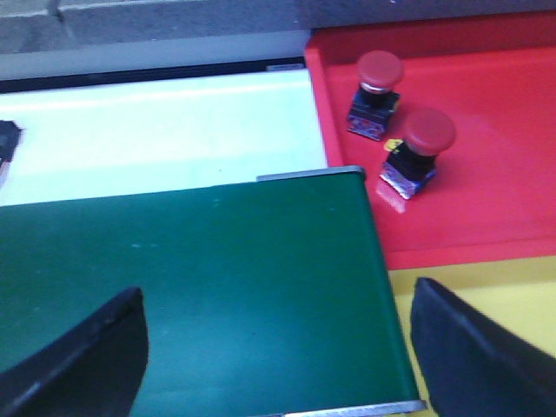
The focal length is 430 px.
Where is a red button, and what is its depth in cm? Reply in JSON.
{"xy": [429, 128], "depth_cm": 31.2}
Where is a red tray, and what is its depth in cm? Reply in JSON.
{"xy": [485, 69], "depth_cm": 44.0}
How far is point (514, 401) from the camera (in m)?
0.07
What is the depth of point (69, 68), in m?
0.43
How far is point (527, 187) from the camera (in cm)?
37.4
